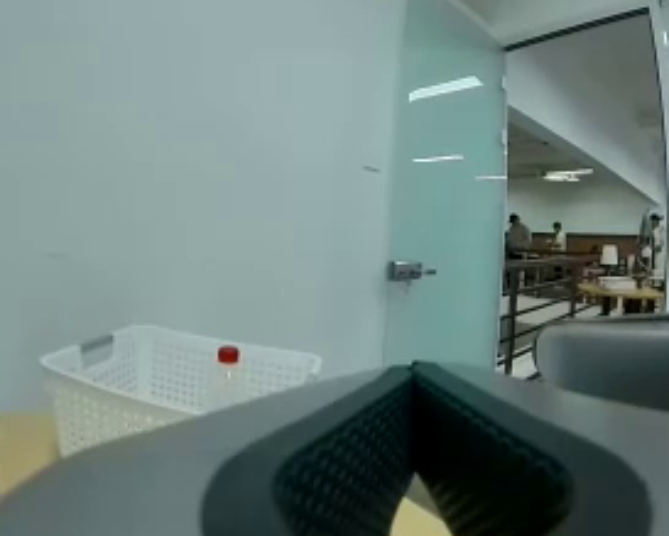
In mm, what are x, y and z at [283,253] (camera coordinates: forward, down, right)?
(1308, -49, -178)

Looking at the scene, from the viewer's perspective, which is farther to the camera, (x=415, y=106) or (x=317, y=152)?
(x=415, y=106)

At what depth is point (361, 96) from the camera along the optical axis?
1.386m

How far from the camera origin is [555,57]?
2.489m

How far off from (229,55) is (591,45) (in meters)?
2.951

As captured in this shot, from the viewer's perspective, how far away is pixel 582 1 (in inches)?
55.47

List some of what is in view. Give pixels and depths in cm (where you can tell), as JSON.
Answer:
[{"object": "basket", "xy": [172, 378], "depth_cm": 69.4}, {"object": "glass door", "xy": [457, 204]}]

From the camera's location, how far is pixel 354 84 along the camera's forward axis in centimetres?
135.7

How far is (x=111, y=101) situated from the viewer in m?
0.926

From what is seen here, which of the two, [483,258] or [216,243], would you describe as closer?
[216,243]

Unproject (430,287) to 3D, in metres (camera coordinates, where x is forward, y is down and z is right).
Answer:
(1.630, 0.096, 0.419)

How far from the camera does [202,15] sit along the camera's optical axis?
3.281 ft

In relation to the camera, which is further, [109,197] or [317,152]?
[317,152]

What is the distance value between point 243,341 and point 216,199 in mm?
472

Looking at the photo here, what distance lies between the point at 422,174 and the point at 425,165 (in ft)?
0.157

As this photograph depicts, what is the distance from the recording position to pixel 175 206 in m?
1.084

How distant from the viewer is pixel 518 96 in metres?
2.304

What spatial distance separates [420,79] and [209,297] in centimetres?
123.9
